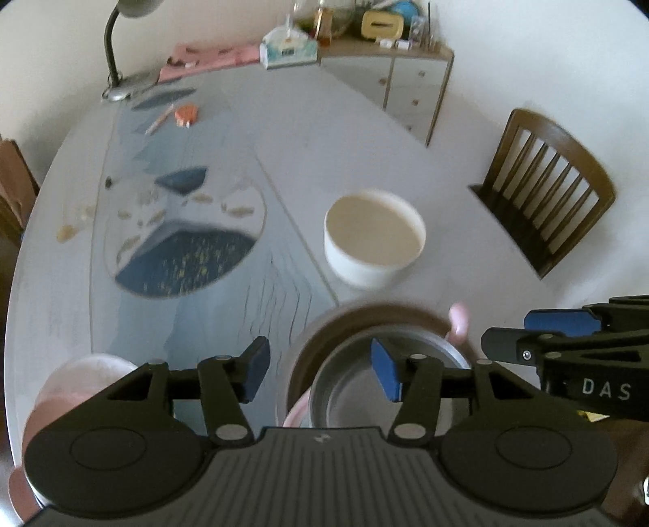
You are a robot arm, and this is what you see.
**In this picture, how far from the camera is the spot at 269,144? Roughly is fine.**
about 50 cm

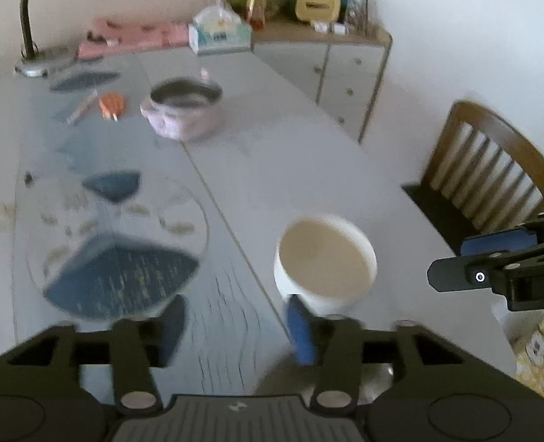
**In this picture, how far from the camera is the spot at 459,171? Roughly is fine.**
about 102 cm

